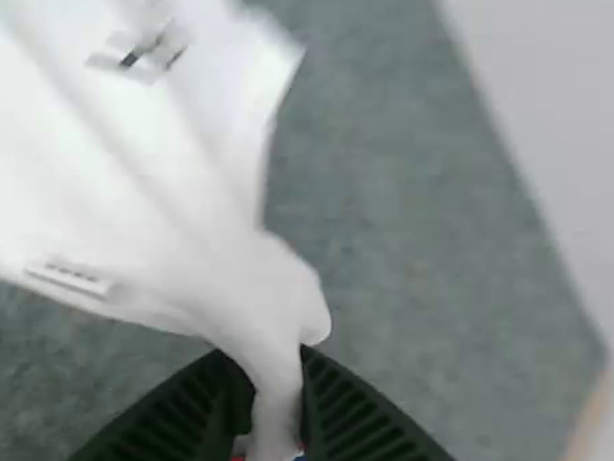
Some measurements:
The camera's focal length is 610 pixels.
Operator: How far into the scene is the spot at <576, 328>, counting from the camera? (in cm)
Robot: I'd say 54.6 cm.
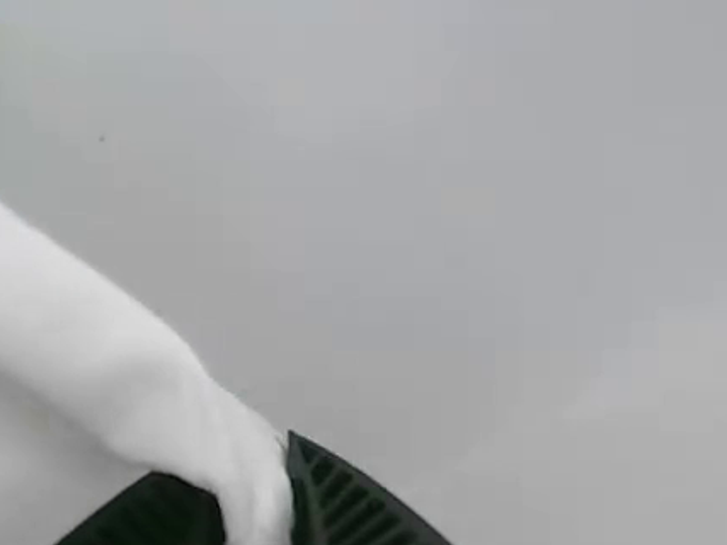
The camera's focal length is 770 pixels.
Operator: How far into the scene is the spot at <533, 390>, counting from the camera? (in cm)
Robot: I'd say 63.4 cm.
